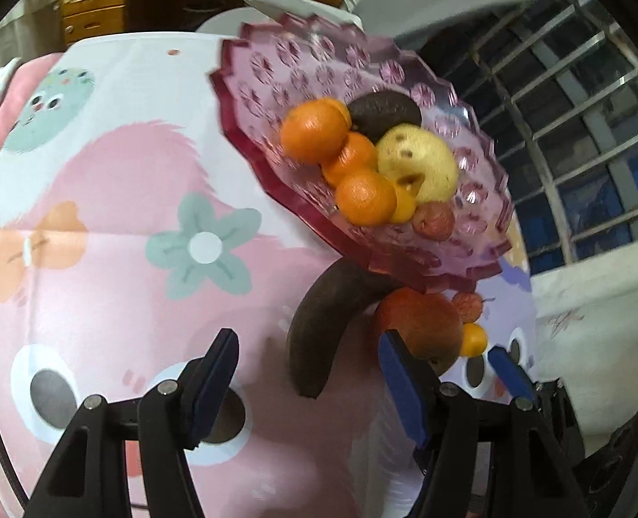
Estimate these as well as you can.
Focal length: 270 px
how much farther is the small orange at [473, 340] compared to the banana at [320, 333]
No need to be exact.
2 inches.

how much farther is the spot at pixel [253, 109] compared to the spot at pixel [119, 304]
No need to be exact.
1 inch.

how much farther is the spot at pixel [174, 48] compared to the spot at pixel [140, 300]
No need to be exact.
2 inches.

